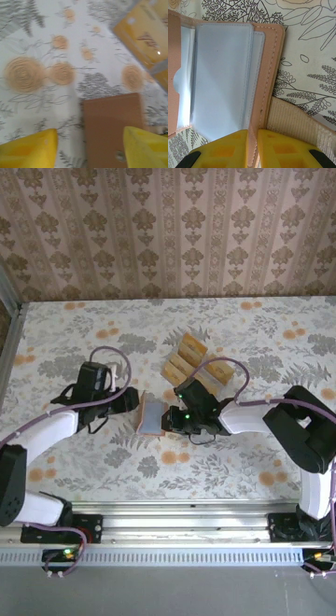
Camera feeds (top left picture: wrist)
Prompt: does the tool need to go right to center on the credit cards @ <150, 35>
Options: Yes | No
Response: Yes

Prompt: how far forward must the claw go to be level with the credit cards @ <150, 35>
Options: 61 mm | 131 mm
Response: 131 mm

